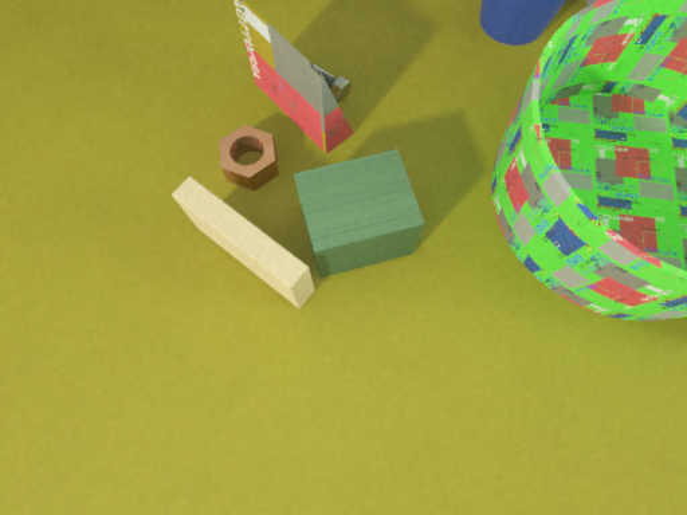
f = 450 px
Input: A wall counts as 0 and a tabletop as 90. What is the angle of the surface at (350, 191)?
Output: Approx. 90 deg
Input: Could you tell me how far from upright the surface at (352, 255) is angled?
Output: Approx. 0 deg
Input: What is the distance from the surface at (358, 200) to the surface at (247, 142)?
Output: Approx. 11.3 centimetres
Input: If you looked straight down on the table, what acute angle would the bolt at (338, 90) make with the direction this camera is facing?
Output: Approx. 50 deg
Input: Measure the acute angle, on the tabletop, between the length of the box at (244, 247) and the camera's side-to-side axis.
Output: Approx. 38 deg
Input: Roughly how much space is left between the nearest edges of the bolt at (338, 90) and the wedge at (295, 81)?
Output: Approx. 0.8 centimetres
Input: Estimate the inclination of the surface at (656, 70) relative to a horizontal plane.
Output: Approx. 86 deg
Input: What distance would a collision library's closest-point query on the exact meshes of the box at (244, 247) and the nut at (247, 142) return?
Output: Approx. 2.6 centimetres
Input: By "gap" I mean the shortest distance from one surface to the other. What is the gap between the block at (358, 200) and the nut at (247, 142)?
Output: Approx. 3.4 centimetres
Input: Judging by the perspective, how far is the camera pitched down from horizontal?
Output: Approx. 71 deg
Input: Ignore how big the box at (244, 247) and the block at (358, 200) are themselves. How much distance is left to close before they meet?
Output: Approx. 0.9 centimetres
